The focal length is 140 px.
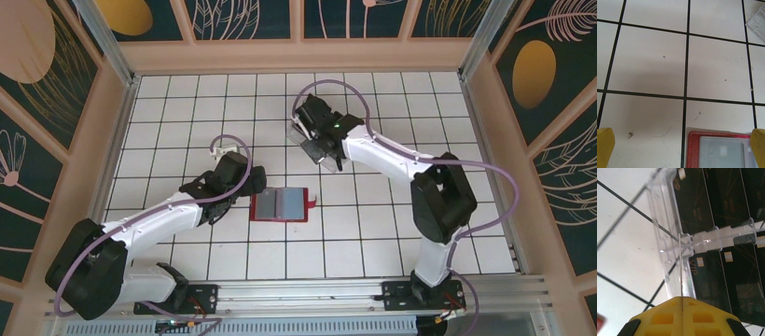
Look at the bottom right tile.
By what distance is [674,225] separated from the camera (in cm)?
20.8

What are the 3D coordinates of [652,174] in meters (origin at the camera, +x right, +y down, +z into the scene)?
(-0.042, -0.114, 0.203)

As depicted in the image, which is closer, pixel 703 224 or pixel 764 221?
pixel 764 221

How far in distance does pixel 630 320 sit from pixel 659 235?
0.150 metres

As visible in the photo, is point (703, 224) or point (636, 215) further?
point (636, 215)

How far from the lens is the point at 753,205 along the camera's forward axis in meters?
0.134

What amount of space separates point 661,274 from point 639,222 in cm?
8.1

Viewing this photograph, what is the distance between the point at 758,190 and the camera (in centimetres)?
13.2

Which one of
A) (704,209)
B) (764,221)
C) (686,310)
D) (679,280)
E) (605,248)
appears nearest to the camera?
(686,310)

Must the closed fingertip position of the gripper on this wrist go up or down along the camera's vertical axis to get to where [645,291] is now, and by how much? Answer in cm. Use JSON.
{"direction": "down", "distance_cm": 2.0}

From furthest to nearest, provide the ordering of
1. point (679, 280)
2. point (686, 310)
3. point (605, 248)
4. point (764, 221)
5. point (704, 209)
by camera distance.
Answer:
point (679, 280)
point (605, 248)
point (704, 209)
point (764, 221)
point (686, 310)

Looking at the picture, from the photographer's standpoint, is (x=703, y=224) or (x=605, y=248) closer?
(x=703, y=224)

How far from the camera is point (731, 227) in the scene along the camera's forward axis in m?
0.147

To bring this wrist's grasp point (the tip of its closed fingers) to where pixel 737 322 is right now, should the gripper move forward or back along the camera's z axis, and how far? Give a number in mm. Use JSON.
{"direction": "back", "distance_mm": 33}

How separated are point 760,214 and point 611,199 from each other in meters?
0.182

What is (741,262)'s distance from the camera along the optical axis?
0.471ft

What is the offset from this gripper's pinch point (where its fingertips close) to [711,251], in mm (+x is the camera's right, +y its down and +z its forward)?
(33, -36, 64)

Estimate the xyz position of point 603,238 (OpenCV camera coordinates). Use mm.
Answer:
(-103, -18, 181)

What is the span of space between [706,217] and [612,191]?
13.4 cm

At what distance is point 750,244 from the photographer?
0.455ft

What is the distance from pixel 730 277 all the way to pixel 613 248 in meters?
0.152

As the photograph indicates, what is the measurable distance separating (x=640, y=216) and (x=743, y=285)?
0.158 meters

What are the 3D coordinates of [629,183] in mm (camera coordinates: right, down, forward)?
(-73, -96, 193)

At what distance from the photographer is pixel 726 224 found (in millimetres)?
148

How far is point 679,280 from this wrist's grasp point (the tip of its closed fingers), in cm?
11.4

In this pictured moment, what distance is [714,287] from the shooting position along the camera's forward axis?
159 millimetres

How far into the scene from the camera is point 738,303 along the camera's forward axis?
146 millimetres
